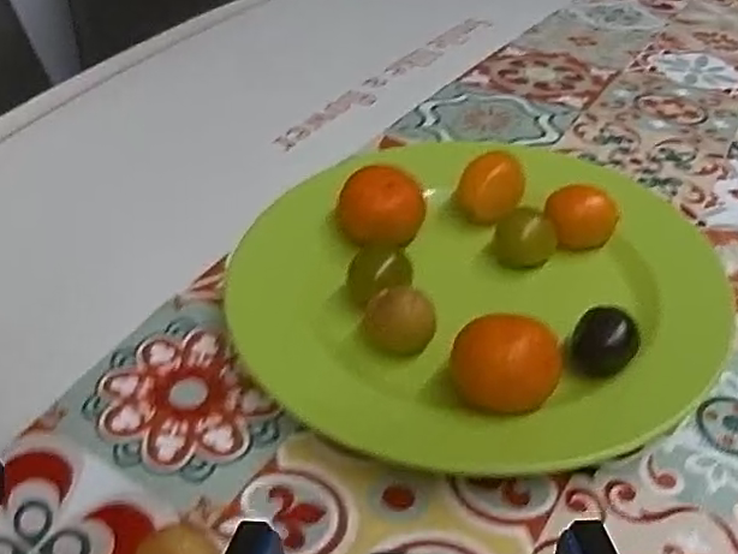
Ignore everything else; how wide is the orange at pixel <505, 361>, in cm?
That'd be about 4.0 cm.
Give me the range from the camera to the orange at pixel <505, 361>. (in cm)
Its depth is about 25.7 cm.
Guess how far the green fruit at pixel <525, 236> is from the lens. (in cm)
I'd estimate 33.0 cm.
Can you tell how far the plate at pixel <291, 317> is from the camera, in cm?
Its depth is about 30.6 cm.
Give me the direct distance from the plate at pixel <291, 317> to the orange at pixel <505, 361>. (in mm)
Roughly 98 mm in a straight line.
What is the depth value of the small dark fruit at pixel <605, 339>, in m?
Estimated at 0.278 m.
